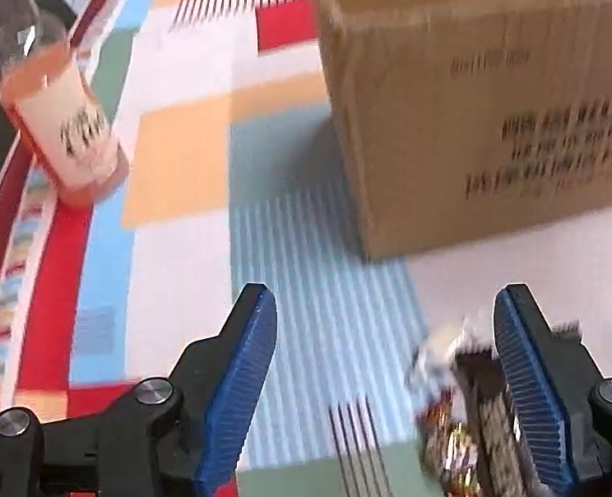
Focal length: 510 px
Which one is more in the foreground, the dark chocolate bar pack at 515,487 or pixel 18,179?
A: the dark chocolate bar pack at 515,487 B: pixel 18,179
A
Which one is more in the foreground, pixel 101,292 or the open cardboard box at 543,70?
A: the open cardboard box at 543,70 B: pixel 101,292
A
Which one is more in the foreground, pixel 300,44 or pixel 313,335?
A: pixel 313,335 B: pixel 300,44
A
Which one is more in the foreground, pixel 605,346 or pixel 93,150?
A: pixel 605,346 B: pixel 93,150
A
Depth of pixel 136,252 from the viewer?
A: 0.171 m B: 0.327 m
B
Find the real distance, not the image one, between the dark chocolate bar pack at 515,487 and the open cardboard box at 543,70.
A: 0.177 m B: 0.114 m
A
